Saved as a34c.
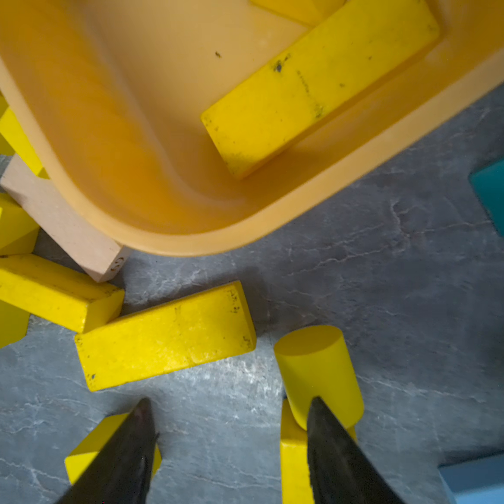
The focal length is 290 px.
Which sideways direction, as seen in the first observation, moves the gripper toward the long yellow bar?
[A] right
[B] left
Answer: B
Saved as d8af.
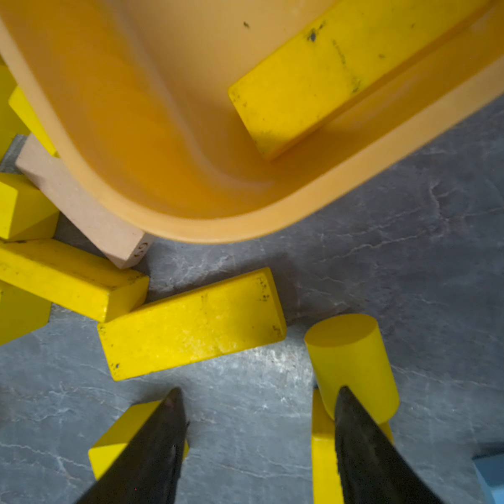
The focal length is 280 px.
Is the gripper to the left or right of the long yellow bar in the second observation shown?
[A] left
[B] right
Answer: B
